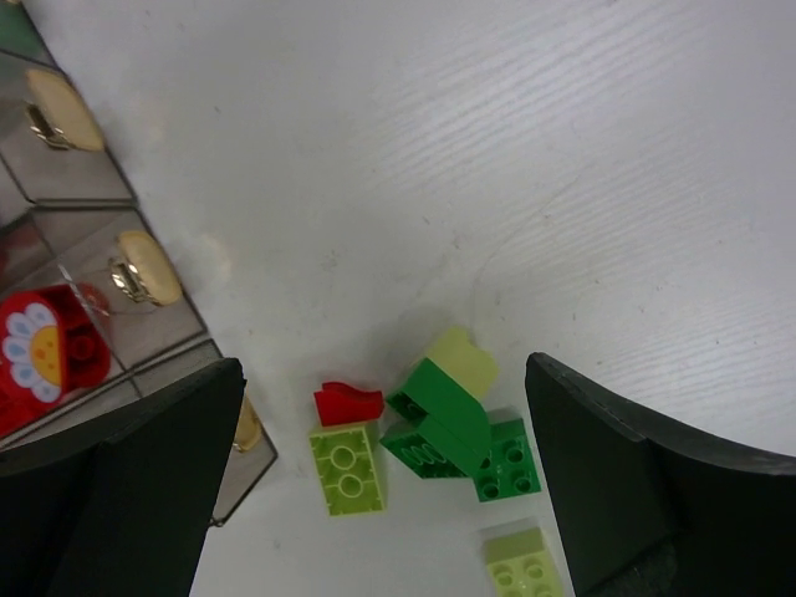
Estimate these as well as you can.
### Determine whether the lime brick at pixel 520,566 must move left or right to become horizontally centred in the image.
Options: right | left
left

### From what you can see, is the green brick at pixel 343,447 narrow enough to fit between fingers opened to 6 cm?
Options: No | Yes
Yes

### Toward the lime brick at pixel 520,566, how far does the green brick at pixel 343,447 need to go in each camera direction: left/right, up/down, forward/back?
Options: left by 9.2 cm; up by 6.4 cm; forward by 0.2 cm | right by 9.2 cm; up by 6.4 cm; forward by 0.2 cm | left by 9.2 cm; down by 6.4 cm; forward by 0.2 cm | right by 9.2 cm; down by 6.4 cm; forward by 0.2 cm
right by 9.2 cm; down by 6.4 cm; forward by 0.2 cm

